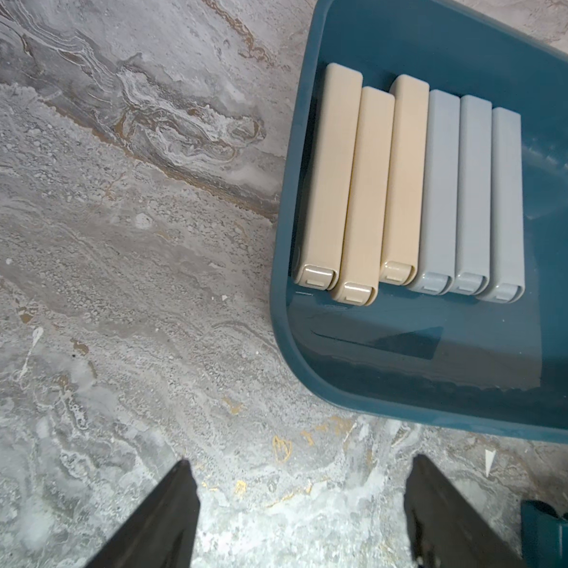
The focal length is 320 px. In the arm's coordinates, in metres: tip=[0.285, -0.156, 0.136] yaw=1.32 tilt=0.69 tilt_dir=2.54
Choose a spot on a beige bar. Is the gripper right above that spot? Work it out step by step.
Beige bar: pixel (356, 287)
Going straight down, the gripper lands at: (252, 401)
Gap right in the image: about 0.059 m
Gap up in the image: about 0.068 m
Image right, in the arm's axes = (cos(yaw), sin(yaw)) = (cos(1.32), sin(1.32)) = (0.248, 0.969)
Image up, in the arm's axes = (-sin(yaw), cos(yaw)) = (-0.969, 0.248)
Move = gap right * image right + gap up * image up = 0.059 * (0.248, 0.969) + 0.068 * (-0.969, 0.248) = (-0.051, 0.074) m
Goal = tip + move = (0.285, -0.156) + (-0.051, 0.074) = (0.234, -0.082) m
Length of the move = sqrt((-0.051)^2 + 0.074^2) = 0.090 m
Lined up (within 0.02 m)? 0.090 >= 0.02, so no
